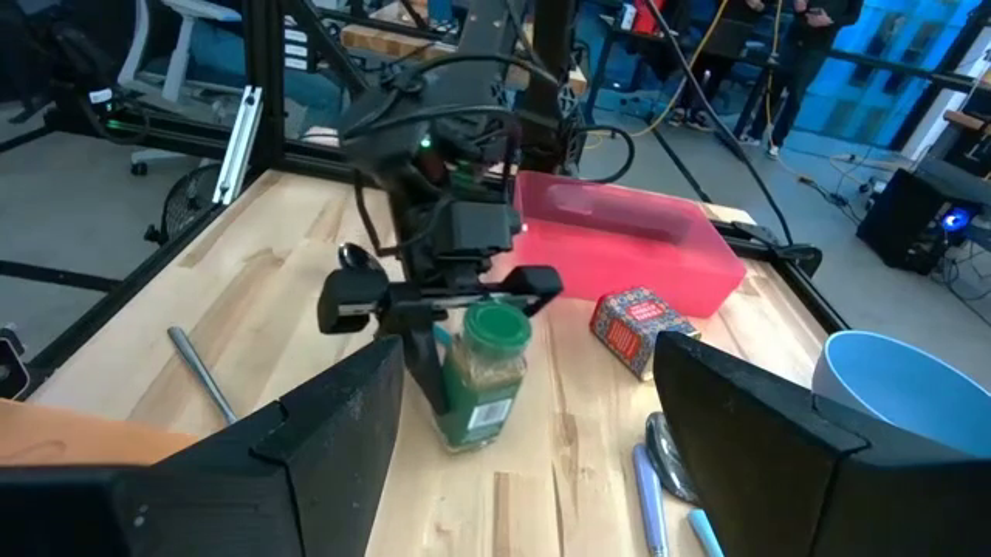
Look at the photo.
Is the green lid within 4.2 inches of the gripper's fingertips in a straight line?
no
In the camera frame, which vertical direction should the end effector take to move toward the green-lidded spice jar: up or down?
down
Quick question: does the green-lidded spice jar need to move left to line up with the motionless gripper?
no
